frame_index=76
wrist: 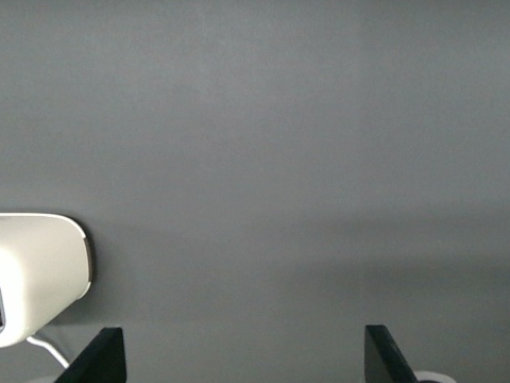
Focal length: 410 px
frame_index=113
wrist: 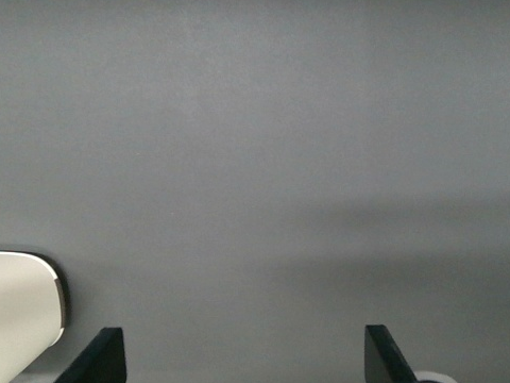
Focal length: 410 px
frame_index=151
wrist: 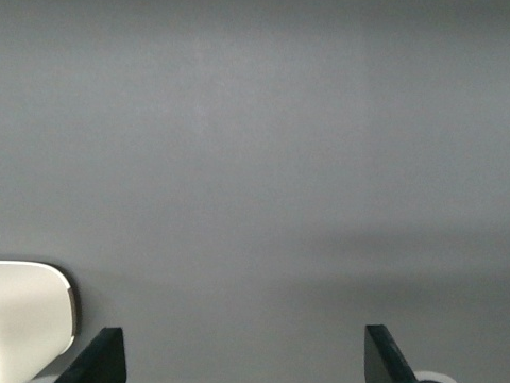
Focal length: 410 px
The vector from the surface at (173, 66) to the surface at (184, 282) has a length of 28 cm.
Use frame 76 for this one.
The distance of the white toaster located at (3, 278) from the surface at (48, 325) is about 22 cm.
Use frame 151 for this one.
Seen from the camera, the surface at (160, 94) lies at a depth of 52 cm.
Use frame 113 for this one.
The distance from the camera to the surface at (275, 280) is 51 cm.
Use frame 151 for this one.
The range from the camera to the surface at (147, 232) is 54 cm.
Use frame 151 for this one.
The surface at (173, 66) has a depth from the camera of 51 cm.
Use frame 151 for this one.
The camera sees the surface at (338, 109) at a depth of 50 cm.
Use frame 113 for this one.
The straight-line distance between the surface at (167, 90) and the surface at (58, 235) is 23 cm.
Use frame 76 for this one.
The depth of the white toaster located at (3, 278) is 46 cm.
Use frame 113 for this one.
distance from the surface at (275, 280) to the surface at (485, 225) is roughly 26 cm
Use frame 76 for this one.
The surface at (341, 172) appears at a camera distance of 56 cm.
